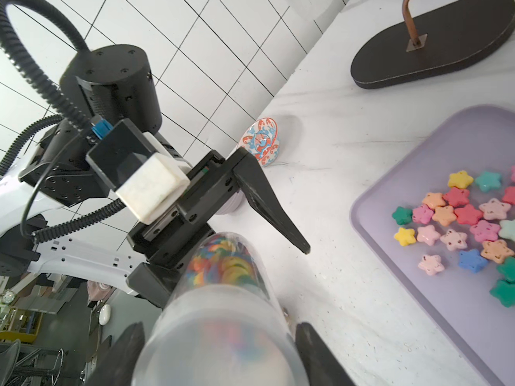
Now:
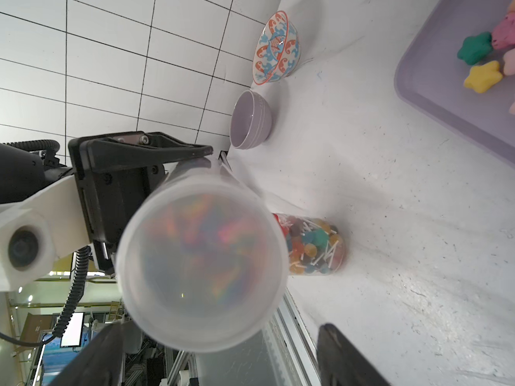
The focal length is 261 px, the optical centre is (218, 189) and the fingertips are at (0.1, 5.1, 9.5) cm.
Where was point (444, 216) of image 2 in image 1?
[370, 323]
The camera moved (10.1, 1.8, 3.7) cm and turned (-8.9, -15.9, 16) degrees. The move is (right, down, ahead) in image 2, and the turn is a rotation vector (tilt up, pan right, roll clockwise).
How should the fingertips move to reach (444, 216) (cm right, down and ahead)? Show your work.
Match in image 1: (370, 323)
Lens distortion: small
Without the rotation = (370, 323) rotated by (8.9, 15.9, -16) degrees = (509, 237)
Parallax in x = 509 - 444 = 65 px
Pixels from centre = 509 - 218 = 291 px
Depth = (focal length * move right - pixels from centre * move ahead) / parallax = (261 * 10.1 - 291 * 3.7) / 65 = (2636.1 - 1076.7) / 65 = 1559.4 / 65 = 24.0 cm
Right of the camera ~ 20.8 cm
Down from the camera ~ 2.3 cm
Offset = (right, down, depth) - fingertips = (20.8, 2.3, 24.0) - (0.1, 5.1, 9.5) = (20.7, -2.8, 14.5) cm
Would closing now pinch that exact spot? no
